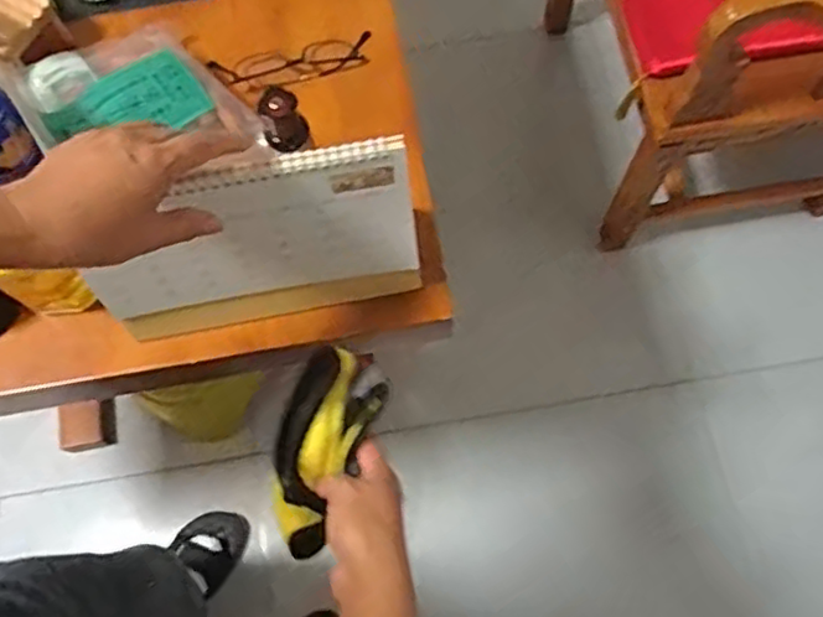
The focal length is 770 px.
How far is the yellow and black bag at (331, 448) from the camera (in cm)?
59.4
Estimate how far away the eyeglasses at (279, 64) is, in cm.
78.7
